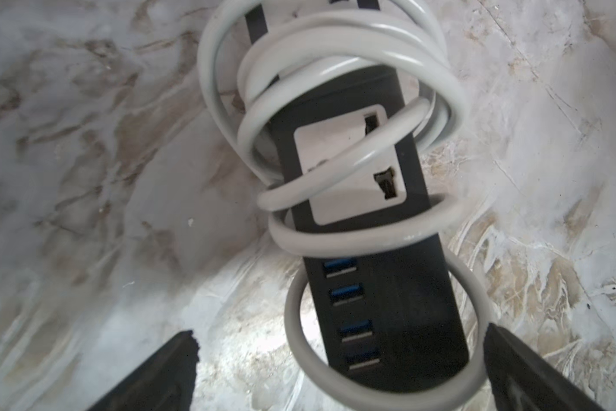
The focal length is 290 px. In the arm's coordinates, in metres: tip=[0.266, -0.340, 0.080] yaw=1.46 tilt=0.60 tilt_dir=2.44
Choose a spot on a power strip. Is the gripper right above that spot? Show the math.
Power strip: pixel (408, 304)
Spot straight below the gripper: (339, 339)
Gap right in the image ≈ 0.022 m
Gap up in the image ≈ 0.010 m
Image right, in the arm's axes = (cos(yaw), sin(yaw)) = (cos(1.46), sin(1.46)) = (0.111, 0.994)
Image up, in the arm's axes = (-sin(yaw), cos(yaw)) = (-0.994, 0.111)
Move = gap right × image right + gap up × image up = 0.022 × (0.111, 0.994) + 0.010 × (-0.994, 0.111) = (-0.007, 0.023) m
Goal = tip + move = (0.266, -0.340) + (-0.007, 0.023) = (0.259, -0.317) m
Distance to move = √((-0.007)² + 0.023²) = 0.024 m
Lined up (within 0.02 m)? 0.024 ≥ 0.02, so no
